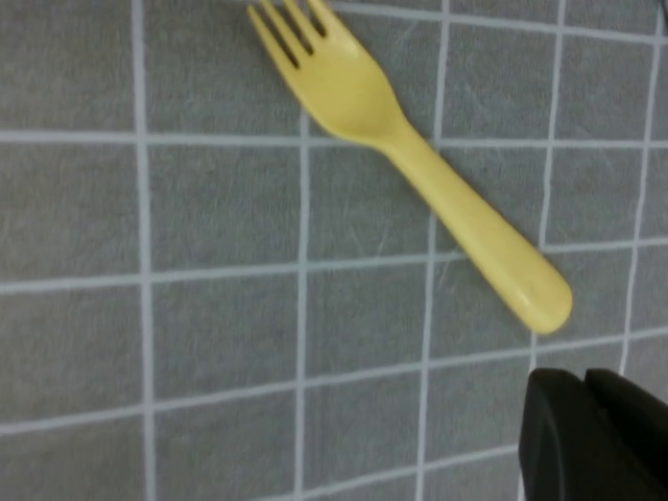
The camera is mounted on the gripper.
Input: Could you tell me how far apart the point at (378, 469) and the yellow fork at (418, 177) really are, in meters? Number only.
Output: 0.11
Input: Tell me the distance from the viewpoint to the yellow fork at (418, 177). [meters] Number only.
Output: 0.23
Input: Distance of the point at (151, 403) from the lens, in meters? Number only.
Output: 0.21
